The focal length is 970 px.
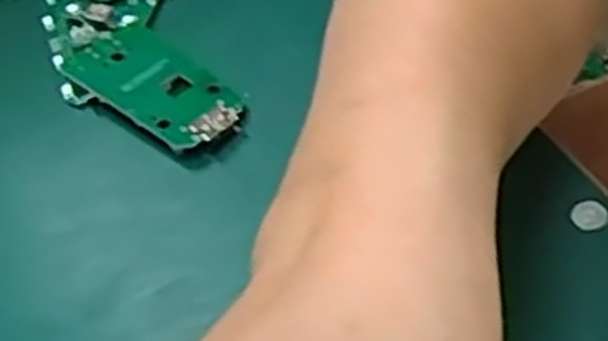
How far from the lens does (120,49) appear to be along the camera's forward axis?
1.094 feet

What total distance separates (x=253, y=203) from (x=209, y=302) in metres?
0.034

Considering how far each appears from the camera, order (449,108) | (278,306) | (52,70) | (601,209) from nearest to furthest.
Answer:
(278,306), (449,108), (601,209), (52,70)

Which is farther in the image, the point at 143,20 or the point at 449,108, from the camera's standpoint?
the point at 143,20

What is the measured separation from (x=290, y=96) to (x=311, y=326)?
17.9 centimetres

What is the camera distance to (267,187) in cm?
29.8

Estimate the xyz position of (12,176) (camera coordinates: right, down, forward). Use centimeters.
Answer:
(-9.1, 0.2, 31.6)

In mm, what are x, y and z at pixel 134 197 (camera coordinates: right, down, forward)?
(-52, 8, 303)

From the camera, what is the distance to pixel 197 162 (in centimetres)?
30.7

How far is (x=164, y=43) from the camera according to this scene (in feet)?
1.104

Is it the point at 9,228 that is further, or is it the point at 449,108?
the point at 9,228

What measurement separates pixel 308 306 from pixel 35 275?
0.163 m

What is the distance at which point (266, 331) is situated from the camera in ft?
0.481

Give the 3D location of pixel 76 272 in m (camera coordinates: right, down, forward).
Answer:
(-0.066, 0.029, 0.290)

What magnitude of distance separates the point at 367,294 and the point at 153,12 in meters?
0.221

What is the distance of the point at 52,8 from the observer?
35.6 centimetres

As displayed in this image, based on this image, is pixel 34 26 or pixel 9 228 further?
pixel 34 26

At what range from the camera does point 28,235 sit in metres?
0.300

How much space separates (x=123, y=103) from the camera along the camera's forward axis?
31.7 cm

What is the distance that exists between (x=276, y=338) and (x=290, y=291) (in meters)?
0.013

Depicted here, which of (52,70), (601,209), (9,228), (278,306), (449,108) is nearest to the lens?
(278,306)

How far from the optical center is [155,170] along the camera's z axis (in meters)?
0.309
